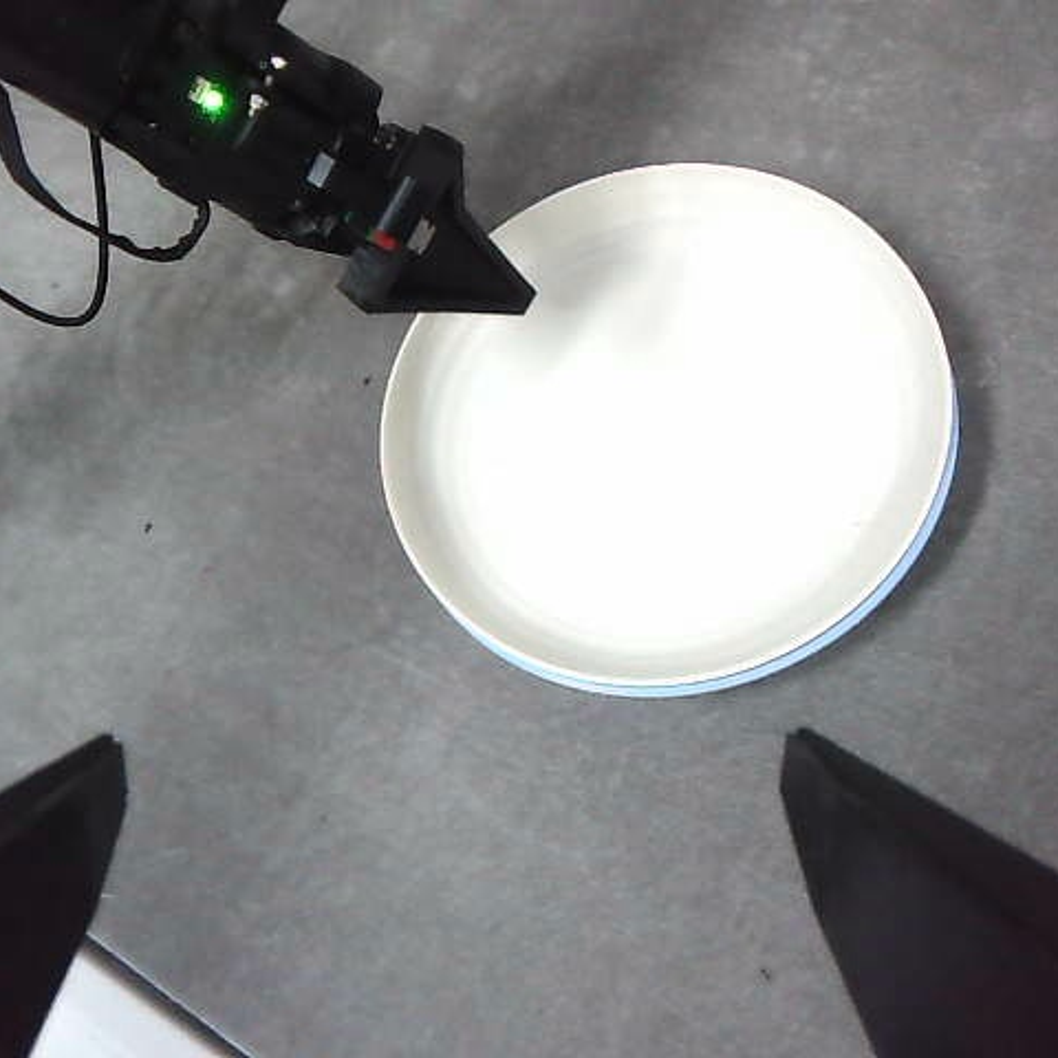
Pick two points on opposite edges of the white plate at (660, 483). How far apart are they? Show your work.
Actual span ~ 20.3 cm
Edges: (483, 643), (863, 223)
Apparent span = sqrt((863 - 483)**2 + (643 - 223)**2) = 566 px
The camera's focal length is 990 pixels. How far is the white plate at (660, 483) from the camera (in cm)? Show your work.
Distance from the camera = focal length * actual span / apparent span = 990 * 20.3 / 566 = 35.5 cm
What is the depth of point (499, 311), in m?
0.393
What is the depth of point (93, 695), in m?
0.431
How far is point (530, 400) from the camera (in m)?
0.408
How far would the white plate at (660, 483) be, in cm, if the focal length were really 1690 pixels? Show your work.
Distance from the camera = focal length * actual span / apparent span = 1690 * 20.3 / 566 = 60.6 cm
